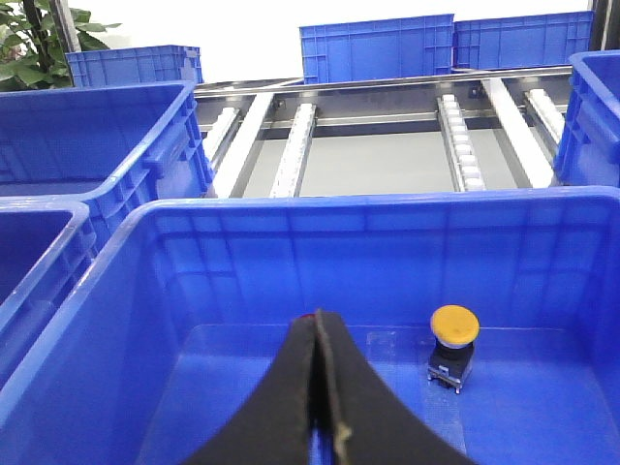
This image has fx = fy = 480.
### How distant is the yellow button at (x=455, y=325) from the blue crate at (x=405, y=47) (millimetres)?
1128

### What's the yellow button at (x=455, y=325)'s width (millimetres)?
38

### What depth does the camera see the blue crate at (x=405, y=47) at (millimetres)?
1356

